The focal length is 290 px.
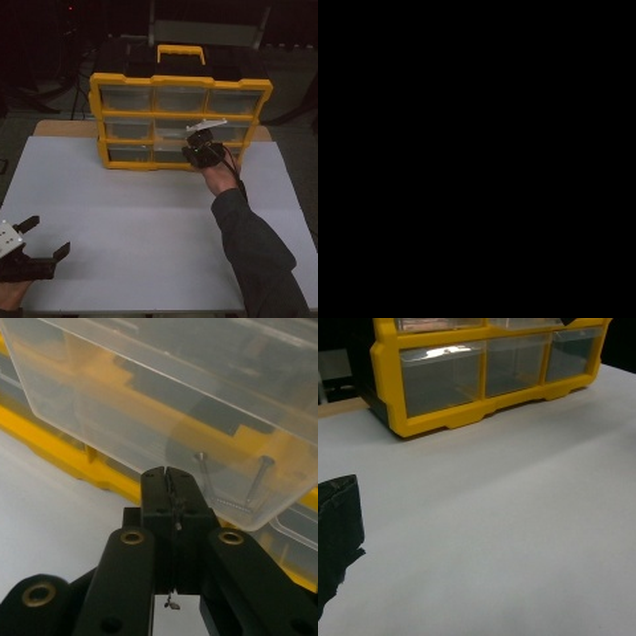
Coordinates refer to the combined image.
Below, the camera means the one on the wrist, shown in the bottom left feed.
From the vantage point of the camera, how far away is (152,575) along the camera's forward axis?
0.198 feet

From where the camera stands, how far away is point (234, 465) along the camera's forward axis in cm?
12.3

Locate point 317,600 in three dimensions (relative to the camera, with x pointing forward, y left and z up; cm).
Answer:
(6.1, -3.2, -2.5)

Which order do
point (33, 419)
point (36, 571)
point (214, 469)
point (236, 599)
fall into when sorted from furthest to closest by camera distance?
point (33, 419)
point (36, 571)
point (214, 469)
point (236, 599)

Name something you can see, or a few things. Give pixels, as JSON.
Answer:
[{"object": "pulled-out clear drawer", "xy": [254, 404]}]

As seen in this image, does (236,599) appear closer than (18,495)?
Yes

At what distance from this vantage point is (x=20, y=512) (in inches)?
9.24

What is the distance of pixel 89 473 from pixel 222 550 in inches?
7.10

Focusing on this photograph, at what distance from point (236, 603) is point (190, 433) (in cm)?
8.5

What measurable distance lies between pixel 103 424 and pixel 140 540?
10.8 centimetres

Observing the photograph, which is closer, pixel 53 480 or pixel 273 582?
pixel 273 582

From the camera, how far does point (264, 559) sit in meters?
0.066

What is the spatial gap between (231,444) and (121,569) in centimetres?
8.9

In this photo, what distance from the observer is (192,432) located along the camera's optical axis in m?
0.129

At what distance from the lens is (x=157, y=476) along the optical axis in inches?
4.50

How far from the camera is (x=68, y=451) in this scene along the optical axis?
0.238 metres

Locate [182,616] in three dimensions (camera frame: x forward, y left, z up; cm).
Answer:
(21.2, -1.6, -10.2)

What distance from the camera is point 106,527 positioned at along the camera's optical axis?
0.236m
